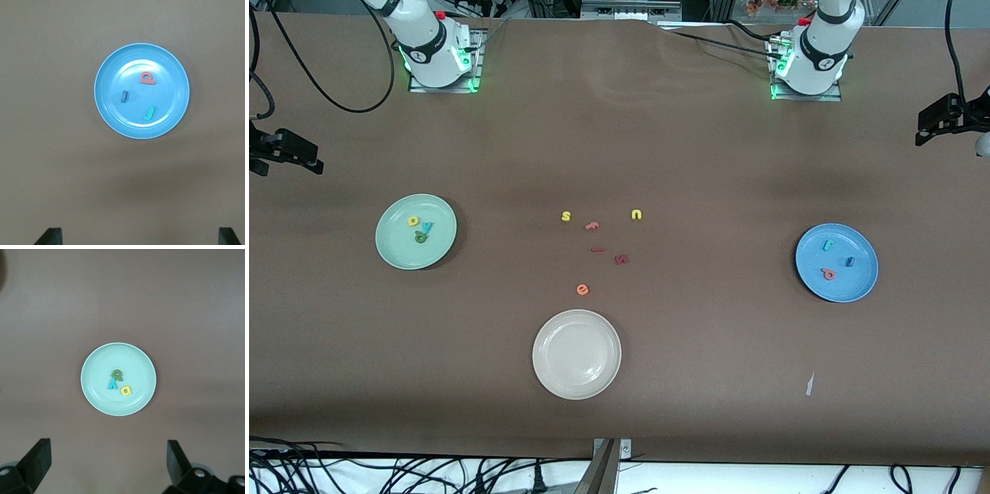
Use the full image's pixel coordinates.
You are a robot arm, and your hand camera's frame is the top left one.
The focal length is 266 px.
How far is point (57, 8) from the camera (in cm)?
53.4
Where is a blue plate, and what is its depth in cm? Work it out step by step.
Position in the image: (111, 112)
Endpoints: (94, 91), (190, 91)
Span in pixels = 190 - 94 = 96 px
Real span ~ 19.8 cm
Depth = focal length * real span / span in pixels = 266 * 19.8 / 96 = 54.9 cm
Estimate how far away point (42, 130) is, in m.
0.586
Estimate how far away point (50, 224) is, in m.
0.634
